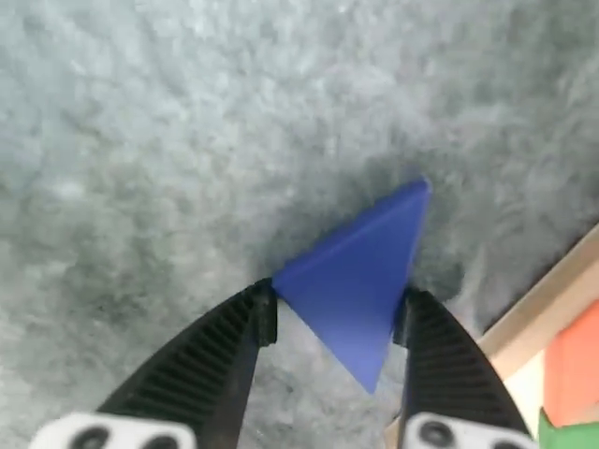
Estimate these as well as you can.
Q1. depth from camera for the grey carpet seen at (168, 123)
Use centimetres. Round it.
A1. about 10 centimeters

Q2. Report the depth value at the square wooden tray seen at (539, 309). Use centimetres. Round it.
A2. about 11 centimeters

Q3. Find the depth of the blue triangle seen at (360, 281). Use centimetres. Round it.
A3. about 11 centimeters

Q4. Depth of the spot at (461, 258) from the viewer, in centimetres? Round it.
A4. about 11 centimeters

